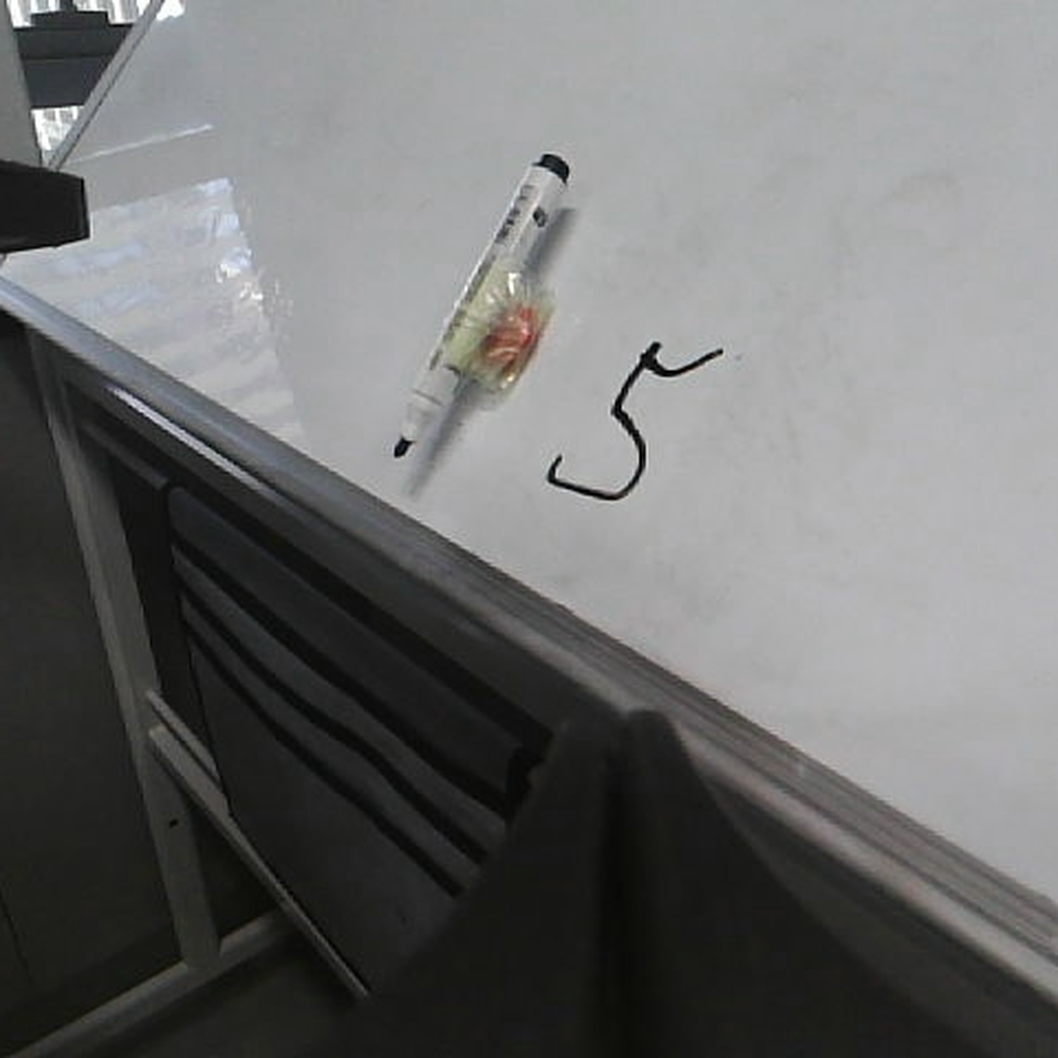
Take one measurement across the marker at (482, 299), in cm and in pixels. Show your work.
True size ≈ 13.1 cm
Edges: (398, 457), (559, 158)
Size in the image = √((559 − 398)² + (457 − 158)²) = 340 px
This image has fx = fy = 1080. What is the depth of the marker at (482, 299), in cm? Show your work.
Distance = focal length × true size ÷ size in the image = 1080 × 13.1 ÷ 340 = 41.6 cm
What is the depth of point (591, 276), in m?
0.416
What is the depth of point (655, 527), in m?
0.354
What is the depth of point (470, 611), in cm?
38.2
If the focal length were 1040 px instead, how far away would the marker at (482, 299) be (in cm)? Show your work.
Distance = focal length × true size ÷ size in the image = 1040 × 13.1 ÷ 340 = 40.1 cm
